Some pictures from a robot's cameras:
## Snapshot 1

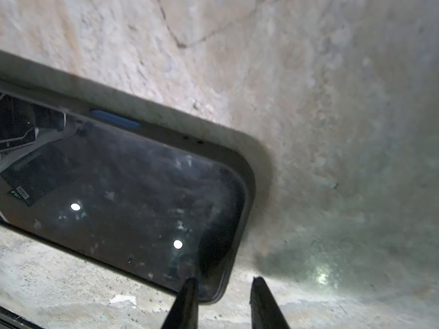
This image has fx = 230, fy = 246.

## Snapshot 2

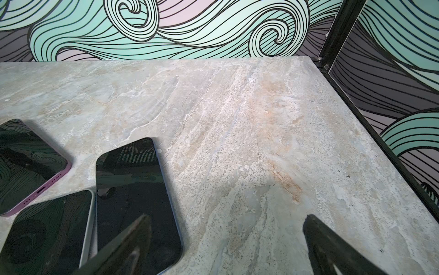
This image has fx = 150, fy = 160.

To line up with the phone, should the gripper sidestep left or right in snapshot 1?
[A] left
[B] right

A

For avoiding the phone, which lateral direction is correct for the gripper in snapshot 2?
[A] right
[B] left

A

